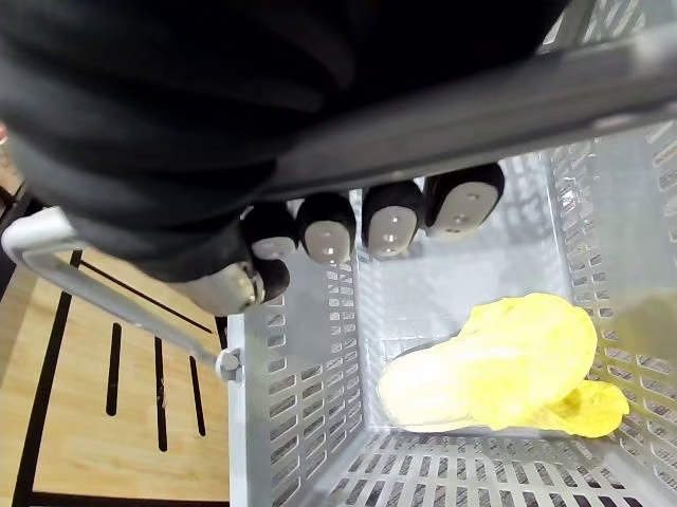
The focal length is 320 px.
What is the direct line distance between pixel (x=158, y=259) and the grey plastic basket at (x=297, y=424)? [inches] Round it. Don't use digits. Answer none if you can't see it. Eight inches.
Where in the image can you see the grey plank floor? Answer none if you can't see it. none
